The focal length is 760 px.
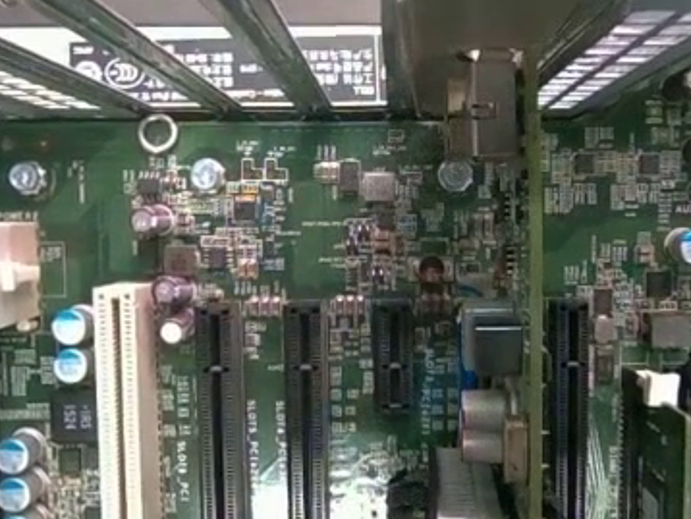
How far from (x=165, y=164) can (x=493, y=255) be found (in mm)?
80

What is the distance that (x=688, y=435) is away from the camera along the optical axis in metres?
0.15

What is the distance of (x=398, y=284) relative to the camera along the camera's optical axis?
182mm

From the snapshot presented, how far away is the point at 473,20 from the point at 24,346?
5.47 inches

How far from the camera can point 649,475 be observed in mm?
167

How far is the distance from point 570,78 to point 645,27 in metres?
0.04

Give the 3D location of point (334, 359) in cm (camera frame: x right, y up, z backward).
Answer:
(-0.2, -2.4, -18.3)

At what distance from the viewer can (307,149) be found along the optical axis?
18.2cm

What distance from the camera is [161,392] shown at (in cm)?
18.5

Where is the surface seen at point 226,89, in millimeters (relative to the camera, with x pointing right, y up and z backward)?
(-23, 33, -151)

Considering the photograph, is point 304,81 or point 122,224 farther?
point 122,224

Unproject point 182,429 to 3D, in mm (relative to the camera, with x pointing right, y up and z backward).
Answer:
(-39, -41, -186)

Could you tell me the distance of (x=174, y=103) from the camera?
0.17 m

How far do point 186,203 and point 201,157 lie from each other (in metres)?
0.01

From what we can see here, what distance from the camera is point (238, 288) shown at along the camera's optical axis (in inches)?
7.25

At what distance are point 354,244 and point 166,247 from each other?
44 millimetres

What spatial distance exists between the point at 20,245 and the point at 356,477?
0.09 meters

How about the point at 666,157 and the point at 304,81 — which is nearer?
the point at 304,81

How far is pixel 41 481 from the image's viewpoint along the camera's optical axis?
0.19 metres

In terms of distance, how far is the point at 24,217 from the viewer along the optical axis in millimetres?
186

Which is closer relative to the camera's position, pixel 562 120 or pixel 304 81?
pixel 304 81
